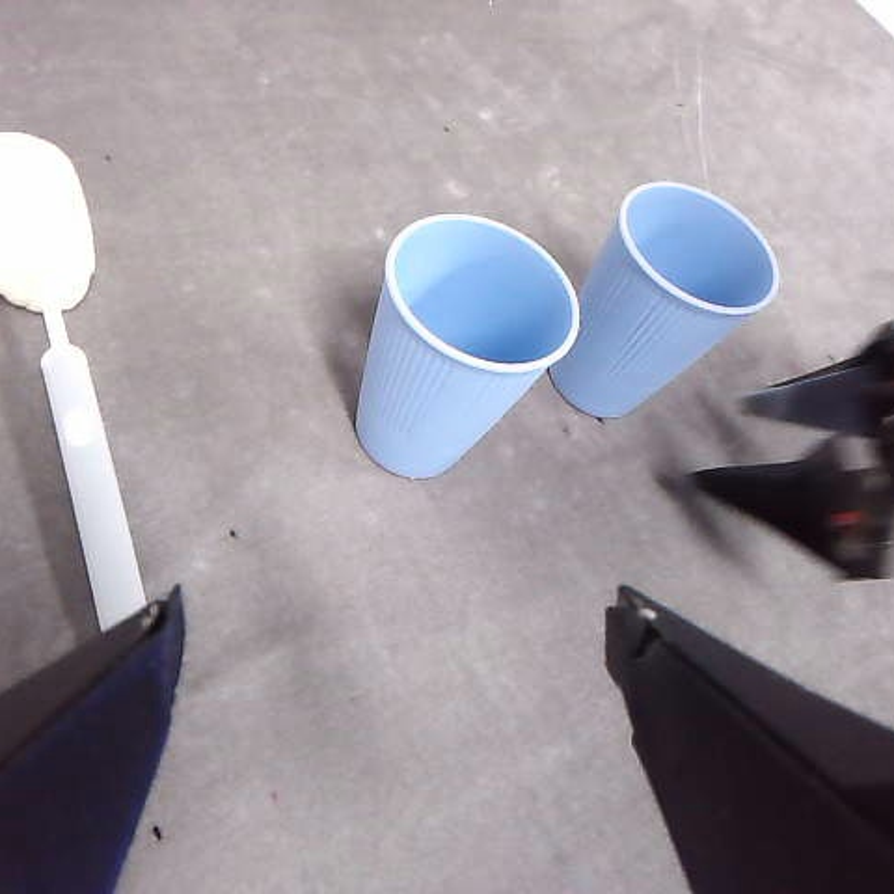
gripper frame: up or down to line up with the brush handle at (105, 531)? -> Move the gripper down.
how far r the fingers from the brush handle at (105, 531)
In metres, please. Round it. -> About 0.24 metres from the brush handle at (105, 531).
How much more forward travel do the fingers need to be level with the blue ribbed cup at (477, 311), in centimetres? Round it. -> Approximately 28 centimetres.
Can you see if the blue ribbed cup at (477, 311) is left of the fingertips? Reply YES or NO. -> NO
